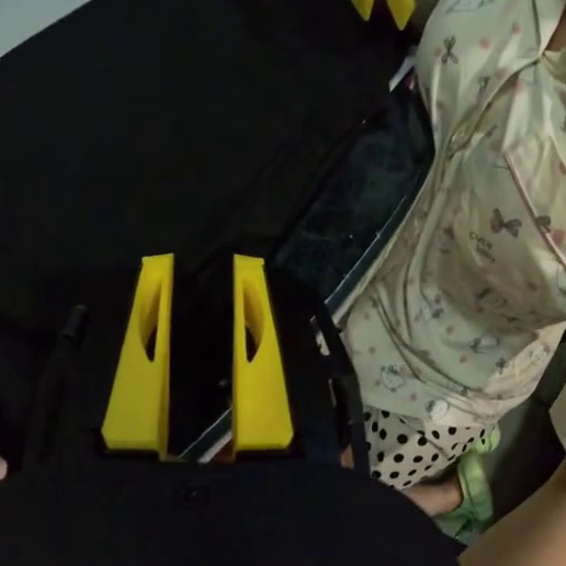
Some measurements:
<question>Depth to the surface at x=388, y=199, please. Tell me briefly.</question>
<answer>Depth: 27.8 cm.</answer>
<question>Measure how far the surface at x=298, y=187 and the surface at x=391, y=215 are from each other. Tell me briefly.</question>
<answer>~8.9 cm</answer>
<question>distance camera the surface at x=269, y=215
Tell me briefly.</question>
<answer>Around 24.9 cm.</answer>
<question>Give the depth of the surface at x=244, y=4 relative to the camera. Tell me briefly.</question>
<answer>The depth is 32.6 cm.</answer>
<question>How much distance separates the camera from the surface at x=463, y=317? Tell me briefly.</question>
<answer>That's 39.2 cm.</answer>
